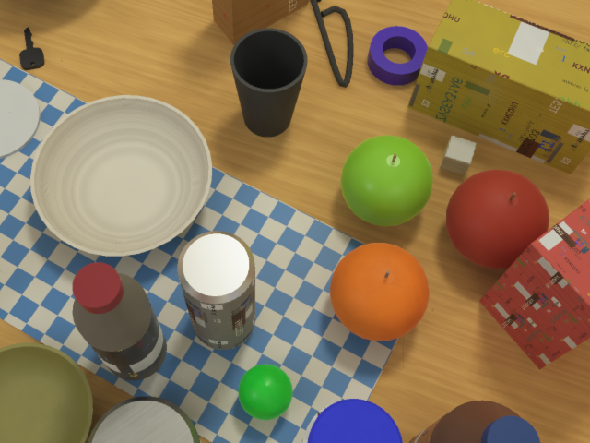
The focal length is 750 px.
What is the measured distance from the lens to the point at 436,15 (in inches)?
30.27

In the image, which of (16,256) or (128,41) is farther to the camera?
(128,41)

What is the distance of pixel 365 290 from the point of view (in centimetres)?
57.2

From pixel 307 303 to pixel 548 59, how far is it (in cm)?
28.8

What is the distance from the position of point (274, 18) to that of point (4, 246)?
340mm

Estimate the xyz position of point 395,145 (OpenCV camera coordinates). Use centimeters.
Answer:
(8.4, -6.3, 62.4)

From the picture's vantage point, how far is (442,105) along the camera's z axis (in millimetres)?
696

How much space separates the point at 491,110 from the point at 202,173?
10.33 inches

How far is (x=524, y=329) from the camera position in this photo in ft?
1.995

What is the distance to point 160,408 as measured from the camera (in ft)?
1.844

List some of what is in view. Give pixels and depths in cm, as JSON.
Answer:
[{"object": "can", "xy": [218, 288], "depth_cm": 49.9}, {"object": "bowl", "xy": [121, 175], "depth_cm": 67.3}, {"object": "bottle", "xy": [118, 321], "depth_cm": 48.6}, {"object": "cup", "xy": [268, 70], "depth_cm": 68.4}]

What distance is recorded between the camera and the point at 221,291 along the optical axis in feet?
1.634

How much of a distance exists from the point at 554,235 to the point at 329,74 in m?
0.295

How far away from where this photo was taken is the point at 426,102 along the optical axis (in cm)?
70.3

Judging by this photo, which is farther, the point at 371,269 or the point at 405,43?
the point at 405,43

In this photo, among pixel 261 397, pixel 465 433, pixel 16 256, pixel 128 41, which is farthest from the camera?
pixel 128 41

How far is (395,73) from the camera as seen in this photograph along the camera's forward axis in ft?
2.346

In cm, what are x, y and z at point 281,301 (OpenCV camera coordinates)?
(-1.1, 6.8, 63.7)
